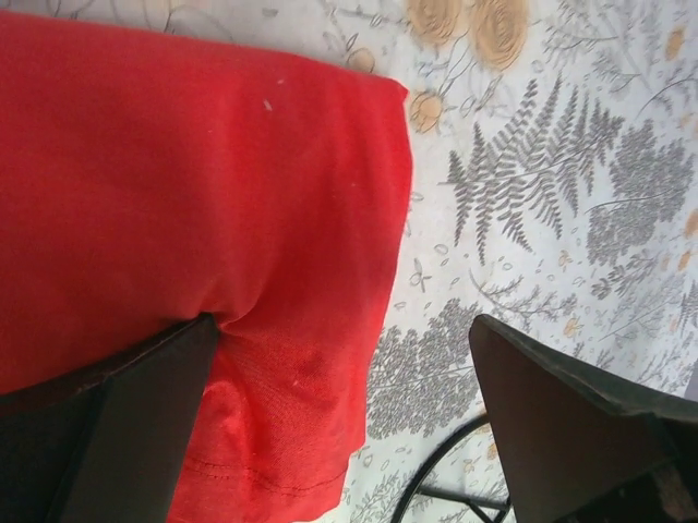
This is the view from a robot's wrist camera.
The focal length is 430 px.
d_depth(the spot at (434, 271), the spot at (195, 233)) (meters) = 0.102
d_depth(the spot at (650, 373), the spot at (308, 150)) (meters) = 0.319
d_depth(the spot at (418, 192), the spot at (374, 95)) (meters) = 0.048
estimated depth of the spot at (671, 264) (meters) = 0.394
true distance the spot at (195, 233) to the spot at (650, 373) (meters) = 0.516
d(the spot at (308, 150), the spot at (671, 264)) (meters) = 0.408
